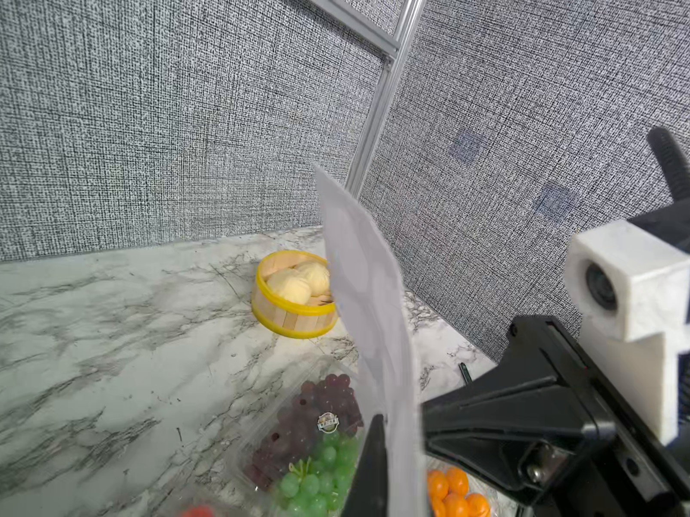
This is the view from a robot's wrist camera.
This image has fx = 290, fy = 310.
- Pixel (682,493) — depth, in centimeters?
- It's roughly 7.8 centimeters from the lens.
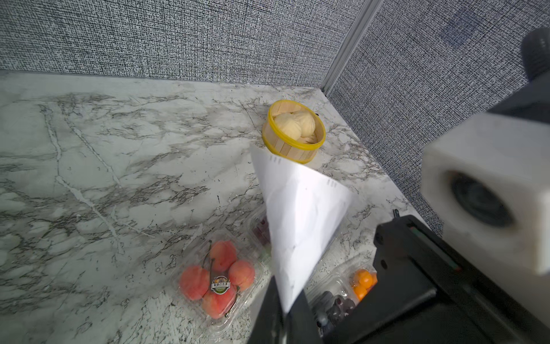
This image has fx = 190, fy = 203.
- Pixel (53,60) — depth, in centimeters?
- It's roughly 36.7 centimeters from the lens.
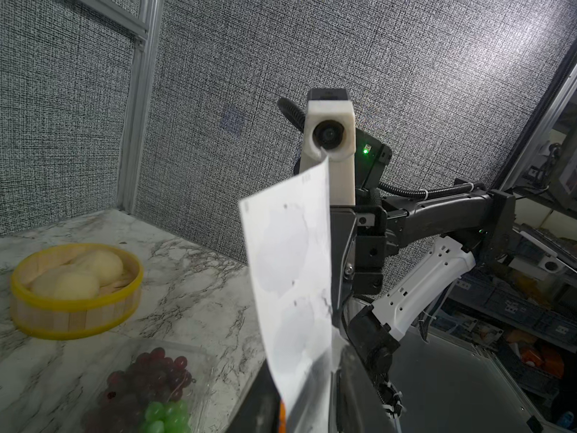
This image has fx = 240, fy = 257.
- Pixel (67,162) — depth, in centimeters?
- It's roughly 60.7 centimeters from the lens.
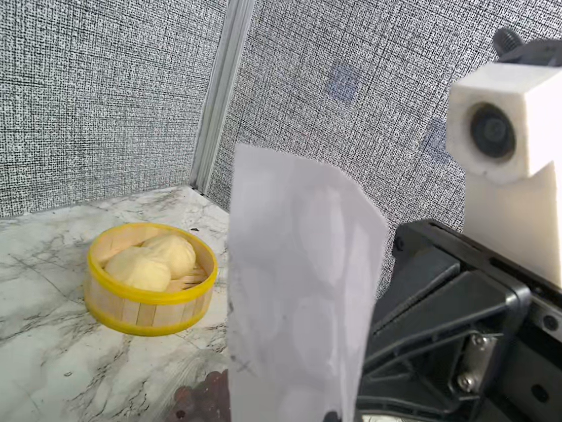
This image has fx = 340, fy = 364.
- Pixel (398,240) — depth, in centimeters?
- It's roughly 16.0 centimeters from the lens.
